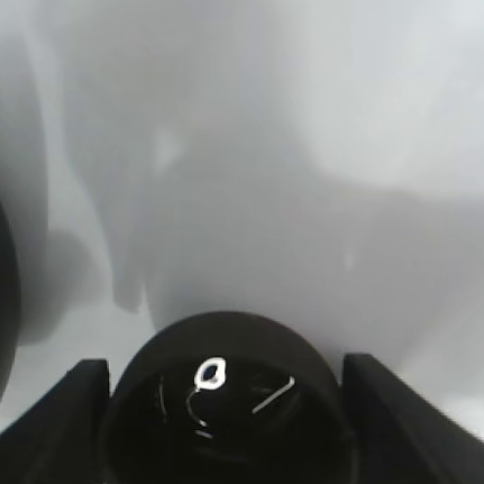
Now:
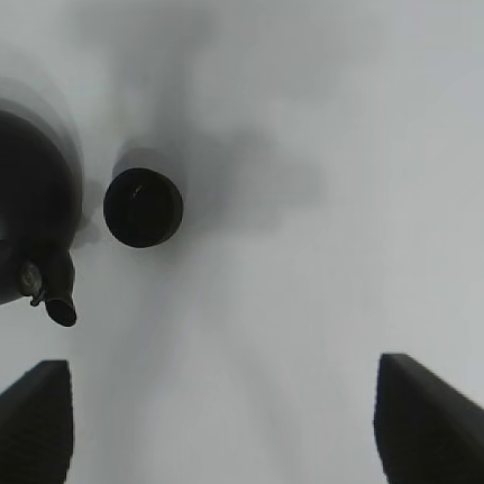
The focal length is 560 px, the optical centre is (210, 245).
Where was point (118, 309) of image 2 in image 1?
out of view
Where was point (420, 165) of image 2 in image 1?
out of view
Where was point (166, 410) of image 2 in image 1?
out of view
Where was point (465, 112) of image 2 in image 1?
out of view
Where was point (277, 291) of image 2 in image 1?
out of view
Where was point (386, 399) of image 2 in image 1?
on the gripper
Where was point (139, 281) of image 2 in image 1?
out of view
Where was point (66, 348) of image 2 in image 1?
out of view
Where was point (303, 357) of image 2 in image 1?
out of view
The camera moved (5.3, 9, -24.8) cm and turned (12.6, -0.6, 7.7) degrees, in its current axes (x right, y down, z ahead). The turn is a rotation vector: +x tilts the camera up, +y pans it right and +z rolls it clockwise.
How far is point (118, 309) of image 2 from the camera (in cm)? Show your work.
Match in image 1: out of view, so can't triangulate
Depth by eye ≈ 40.5 cm
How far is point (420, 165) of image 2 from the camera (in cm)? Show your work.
Match in image 1: out of view, so can't triangulate
Depth by eye ≈ 33.9 cm
